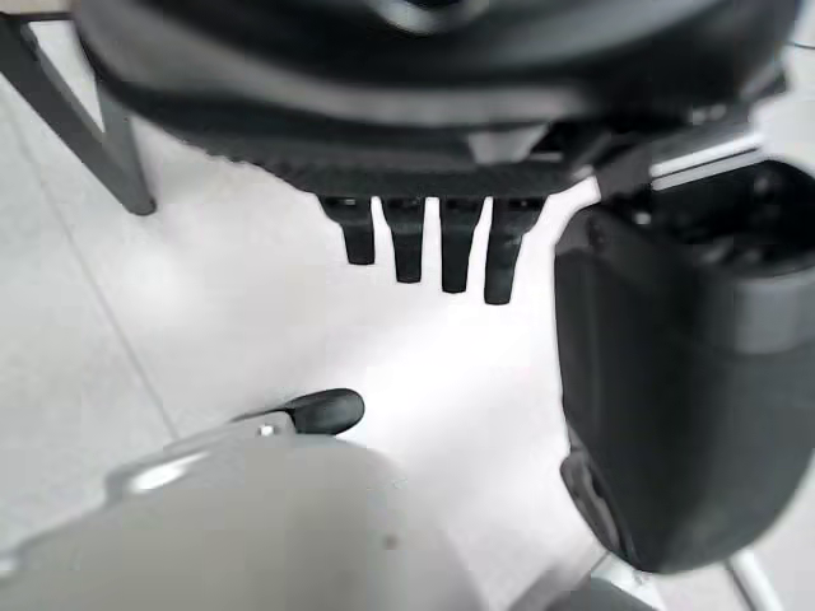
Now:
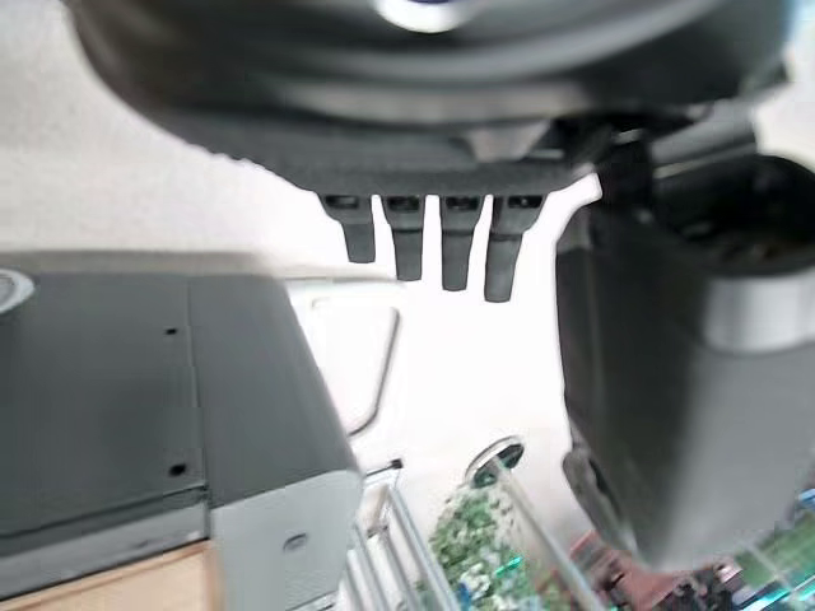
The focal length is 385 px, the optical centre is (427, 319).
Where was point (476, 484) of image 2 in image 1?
hidden
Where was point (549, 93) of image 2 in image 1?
on the gripper
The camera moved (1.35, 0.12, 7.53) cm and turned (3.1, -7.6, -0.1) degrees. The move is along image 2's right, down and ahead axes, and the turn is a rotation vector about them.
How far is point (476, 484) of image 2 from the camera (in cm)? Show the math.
In image 1: hidden, so can't triangulate
Depth ~ 147.4 cm
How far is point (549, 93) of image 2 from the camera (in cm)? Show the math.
In image 1: it moves with the camera, so can't triangulate
Depth ~ 5.1 cm
